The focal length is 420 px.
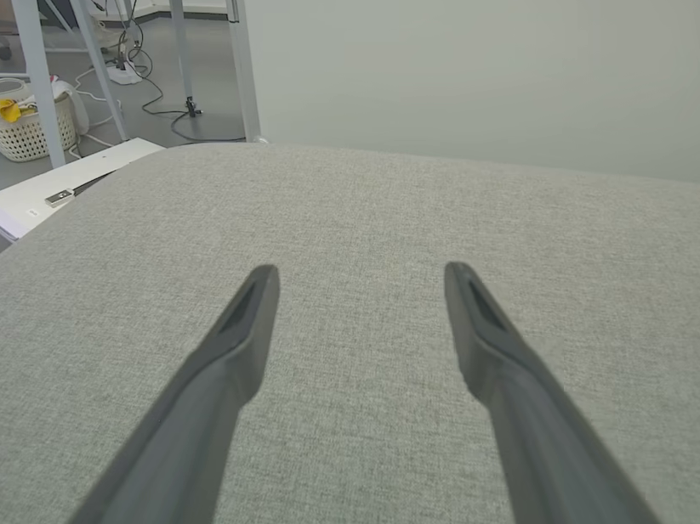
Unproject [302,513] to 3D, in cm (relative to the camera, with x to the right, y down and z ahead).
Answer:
(-1.7, 8.8, 14.6)

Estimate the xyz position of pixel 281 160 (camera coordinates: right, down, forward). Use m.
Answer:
(-0.060, -0.088, 0.356)

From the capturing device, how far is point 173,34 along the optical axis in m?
2.133

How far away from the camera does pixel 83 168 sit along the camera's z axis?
2.314 feet

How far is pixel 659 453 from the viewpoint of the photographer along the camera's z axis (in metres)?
0.160

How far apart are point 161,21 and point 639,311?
2844mm

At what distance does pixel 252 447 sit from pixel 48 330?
13.1cm

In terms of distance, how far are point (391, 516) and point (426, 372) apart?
0.061 meters

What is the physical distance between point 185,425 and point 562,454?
0.193ft

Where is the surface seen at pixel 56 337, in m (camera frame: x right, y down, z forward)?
(-0.149, 0.038, 0.206)

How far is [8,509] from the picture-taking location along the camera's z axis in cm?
14.6

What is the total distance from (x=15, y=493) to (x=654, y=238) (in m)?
0.357

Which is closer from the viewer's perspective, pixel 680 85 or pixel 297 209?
pixel 297 209

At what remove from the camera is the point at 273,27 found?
21.12 inches

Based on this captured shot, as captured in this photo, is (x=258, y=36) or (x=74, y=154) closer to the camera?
(x=258, y=36)

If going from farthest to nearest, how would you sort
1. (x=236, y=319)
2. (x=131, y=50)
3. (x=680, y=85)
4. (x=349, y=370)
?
1. (x=131, y=50)
2. (x=680, y=85)
3. (x=349, y=370)
4. (x=236, y=319)

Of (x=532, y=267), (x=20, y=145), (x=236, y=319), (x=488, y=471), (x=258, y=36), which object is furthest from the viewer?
(x=20, y=145)

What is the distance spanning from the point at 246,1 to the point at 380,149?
26.4 cm

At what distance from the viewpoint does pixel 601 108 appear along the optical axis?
503mm

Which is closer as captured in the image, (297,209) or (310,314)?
(310,314)

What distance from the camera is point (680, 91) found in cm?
46.9

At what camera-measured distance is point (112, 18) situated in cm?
202.9

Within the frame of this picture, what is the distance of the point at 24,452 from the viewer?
161 mm
